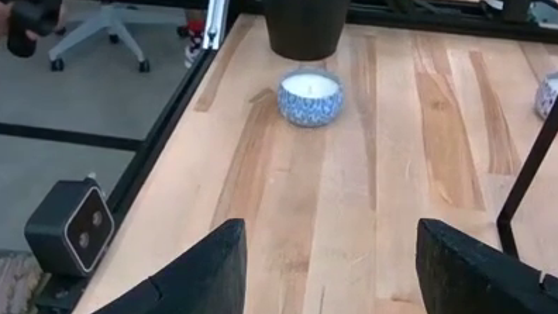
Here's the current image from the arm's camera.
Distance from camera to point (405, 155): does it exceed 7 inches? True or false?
true

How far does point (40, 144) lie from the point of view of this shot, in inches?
64.9 inches

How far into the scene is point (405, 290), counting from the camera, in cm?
29.8 centimetres

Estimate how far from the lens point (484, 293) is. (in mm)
75 millimetres

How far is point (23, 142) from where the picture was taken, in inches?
65.1 inches

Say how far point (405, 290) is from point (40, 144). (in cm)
163.8 centimetres

